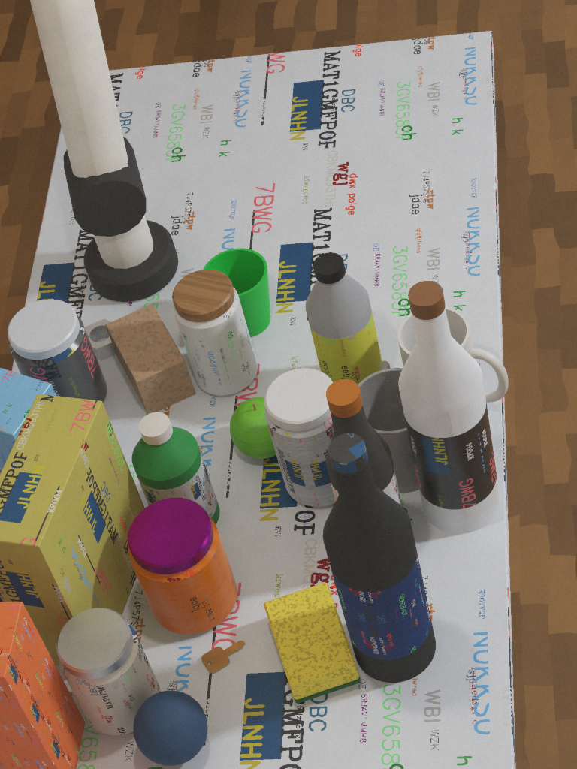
**Which is closest to the camera between the jar at x=56, y=350 and the ball at x=170, y=728?**
the ball

**Give the depth of the key at x=220, y=656 relative to the camera. A rough figure will do.**
1.7 meters

**Guess how far the bottle at x=172, y=465 is from the lens. A rough figure will do.**
1.7 meters

